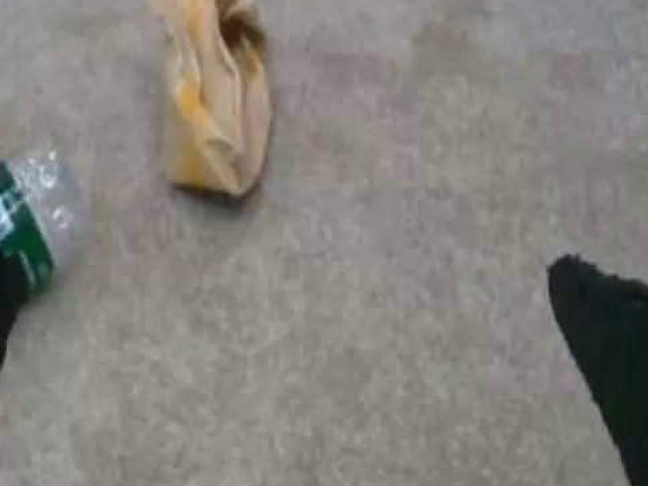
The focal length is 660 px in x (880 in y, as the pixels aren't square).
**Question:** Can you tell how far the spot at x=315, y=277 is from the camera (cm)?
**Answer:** The camera is 38.1cm from the spot at x=315, y=277.

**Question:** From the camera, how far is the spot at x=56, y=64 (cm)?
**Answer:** 55.4cm, roughly.

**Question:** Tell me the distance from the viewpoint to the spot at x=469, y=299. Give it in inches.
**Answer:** Close to 14.4in.

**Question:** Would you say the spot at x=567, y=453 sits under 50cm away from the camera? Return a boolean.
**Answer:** true

